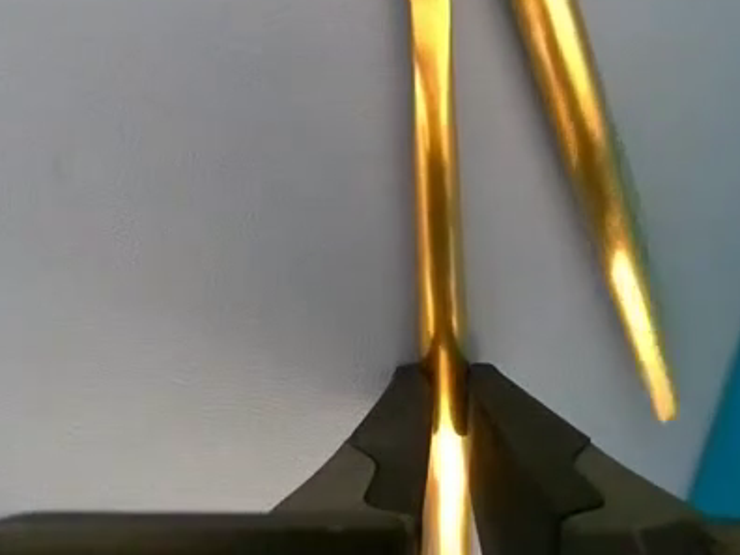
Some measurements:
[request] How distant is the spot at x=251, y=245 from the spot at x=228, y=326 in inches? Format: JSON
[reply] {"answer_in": 0.5}
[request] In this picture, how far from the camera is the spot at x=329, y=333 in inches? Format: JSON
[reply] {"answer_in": 3.9}
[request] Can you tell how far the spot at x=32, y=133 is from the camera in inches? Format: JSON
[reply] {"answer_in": 3.2}
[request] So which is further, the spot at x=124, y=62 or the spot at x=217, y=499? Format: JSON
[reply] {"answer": "spot at x=217, y=499"}
